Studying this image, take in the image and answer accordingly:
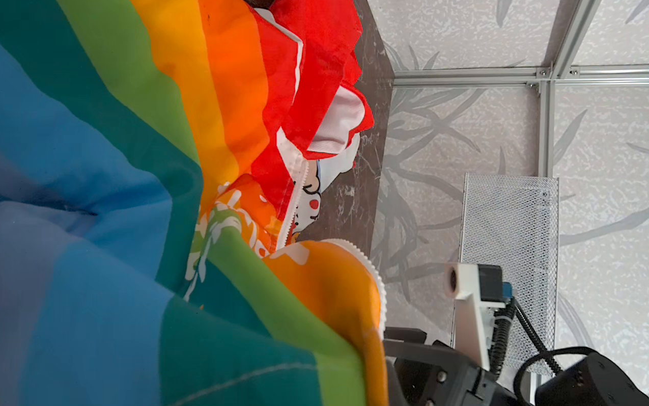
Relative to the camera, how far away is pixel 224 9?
240 mm

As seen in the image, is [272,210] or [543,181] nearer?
[272,210]

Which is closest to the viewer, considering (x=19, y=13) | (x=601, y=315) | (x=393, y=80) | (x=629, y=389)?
(x=19, y=13)

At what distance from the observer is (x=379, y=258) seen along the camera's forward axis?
854 millimetres

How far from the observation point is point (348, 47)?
1.580 ft

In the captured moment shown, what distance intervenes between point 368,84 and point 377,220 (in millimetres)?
335

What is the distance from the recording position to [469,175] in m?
0.704

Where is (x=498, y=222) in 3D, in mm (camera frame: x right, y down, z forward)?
(391, 39, 732)

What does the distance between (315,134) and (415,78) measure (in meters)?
0.610

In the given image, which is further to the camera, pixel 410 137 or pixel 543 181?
pixel 410 137

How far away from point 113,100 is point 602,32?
836 mm

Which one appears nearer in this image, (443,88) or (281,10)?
(281,10)

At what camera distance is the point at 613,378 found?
25.0cm

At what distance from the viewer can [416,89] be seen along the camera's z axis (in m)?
0.893

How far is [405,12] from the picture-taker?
688 millimetres

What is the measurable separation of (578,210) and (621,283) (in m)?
0.157

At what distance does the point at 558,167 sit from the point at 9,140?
2.883 ft

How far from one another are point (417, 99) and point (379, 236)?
1.173 ft

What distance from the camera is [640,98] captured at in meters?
0.682

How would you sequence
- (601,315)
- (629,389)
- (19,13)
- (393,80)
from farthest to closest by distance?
1. (393,80)
2. (601,315)
3. (629,389)
4. (19,13)

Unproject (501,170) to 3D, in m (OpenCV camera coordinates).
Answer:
(0.425, -0.074, 0.776)

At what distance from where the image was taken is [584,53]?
0.678 m

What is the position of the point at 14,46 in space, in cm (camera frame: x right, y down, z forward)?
(-13.1, -6.3, 16.0)
